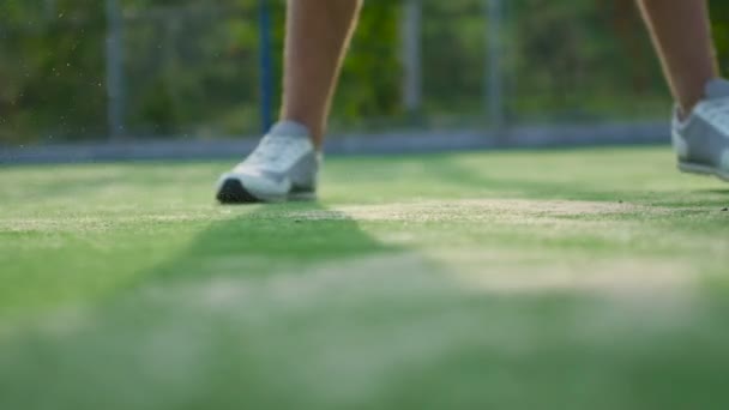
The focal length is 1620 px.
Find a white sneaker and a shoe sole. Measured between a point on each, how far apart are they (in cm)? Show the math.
White sneaker: at (275, 169), depth ≈ 277.6 cm
Shoe sole: at (246, 197), depth ≈ 269.7 cm
Difference across the image ≈ 6.4 cm
Depth difference = 277.6 - 269.7 = 7.9 cm
Total distance = √(difference across the image² + depth difference²) = √(6.4² + 7.9²) = 10.2 cm
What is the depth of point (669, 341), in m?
1.530
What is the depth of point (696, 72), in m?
2.834
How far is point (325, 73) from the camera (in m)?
2.958
